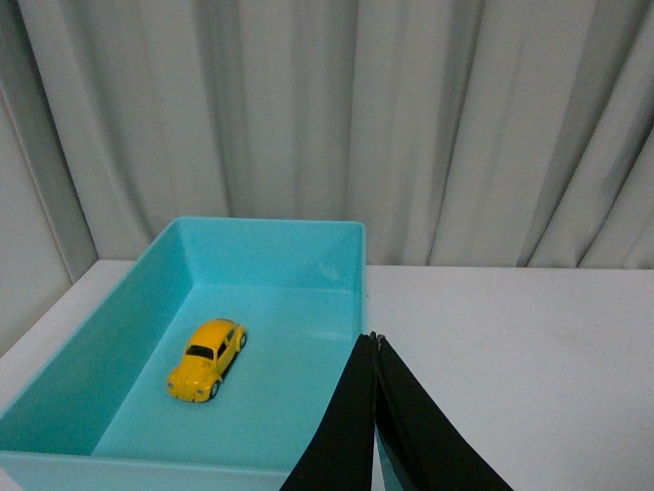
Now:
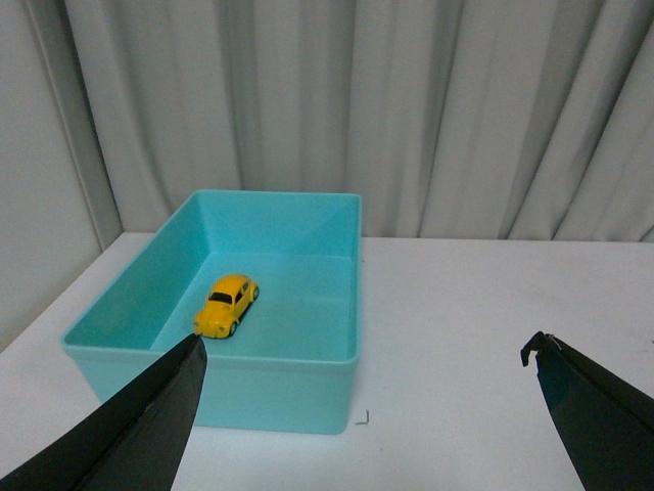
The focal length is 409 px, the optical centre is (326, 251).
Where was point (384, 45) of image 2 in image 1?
[387, 51]
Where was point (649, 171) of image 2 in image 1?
out of view
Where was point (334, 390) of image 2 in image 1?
hidden
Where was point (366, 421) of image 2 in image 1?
hidden
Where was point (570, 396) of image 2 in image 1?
on the gripper
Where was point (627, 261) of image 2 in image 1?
out of view
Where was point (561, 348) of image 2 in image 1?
on the gripper
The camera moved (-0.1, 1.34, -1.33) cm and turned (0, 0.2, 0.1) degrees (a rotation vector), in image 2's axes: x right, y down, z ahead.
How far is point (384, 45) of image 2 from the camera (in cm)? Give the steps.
Match in image 1: (387, 51)
Lens distortion: small
Without the rotation = (387, 51) rotated by (0, -0.2, -0.1) degrees = (385, 51)
Shift in y = 51 - 45 = 6 px, too small to triangulate
Depth by eye: about 46.2 cm
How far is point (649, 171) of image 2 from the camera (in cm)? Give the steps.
Match in image 1: out of view, so can't triangulate
Depth by eye: about 53.7 cm
